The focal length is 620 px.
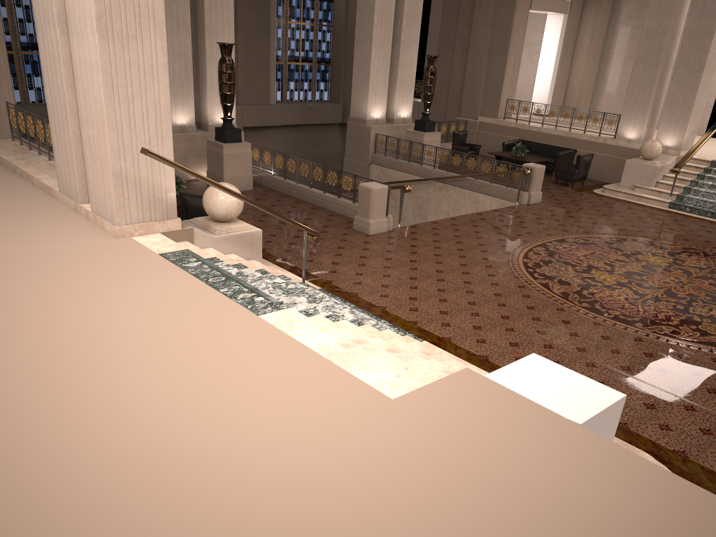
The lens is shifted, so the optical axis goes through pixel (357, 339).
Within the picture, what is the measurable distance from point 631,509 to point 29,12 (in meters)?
19.7

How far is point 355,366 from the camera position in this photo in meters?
4.37

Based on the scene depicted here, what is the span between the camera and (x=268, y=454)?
11.1 ft

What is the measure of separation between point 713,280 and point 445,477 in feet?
27.8

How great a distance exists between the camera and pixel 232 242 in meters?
7.52

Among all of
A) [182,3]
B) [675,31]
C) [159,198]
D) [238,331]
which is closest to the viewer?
[238,331]

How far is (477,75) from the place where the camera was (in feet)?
62.8

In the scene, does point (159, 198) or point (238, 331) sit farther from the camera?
point (159, 198)

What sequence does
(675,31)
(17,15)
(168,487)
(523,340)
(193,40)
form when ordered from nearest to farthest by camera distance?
(168,487) < (523,340) < (193,40) < (675,31) < (17,15)

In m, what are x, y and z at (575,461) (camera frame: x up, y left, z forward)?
(-0.70, -1.25, 3.53)

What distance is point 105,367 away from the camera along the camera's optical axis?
4112 mm

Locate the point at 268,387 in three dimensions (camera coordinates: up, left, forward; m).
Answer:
(-0.32, 0.59, 4.03)

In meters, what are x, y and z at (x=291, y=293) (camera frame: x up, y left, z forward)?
(0.46, 0.67, 6.21)

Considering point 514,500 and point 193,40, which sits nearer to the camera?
point 514,500

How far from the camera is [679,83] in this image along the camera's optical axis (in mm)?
14946

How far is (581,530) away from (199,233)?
5.52 meters

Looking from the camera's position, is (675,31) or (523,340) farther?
(675,31)

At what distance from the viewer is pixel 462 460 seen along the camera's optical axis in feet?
11.4

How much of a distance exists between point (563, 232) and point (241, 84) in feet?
45.5

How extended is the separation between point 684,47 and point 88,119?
14249mm

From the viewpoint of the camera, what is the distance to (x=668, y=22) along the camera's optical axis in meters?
14.8

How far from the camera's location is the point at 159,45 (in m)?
6.11

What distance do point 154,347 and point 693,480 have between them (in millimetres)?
4394
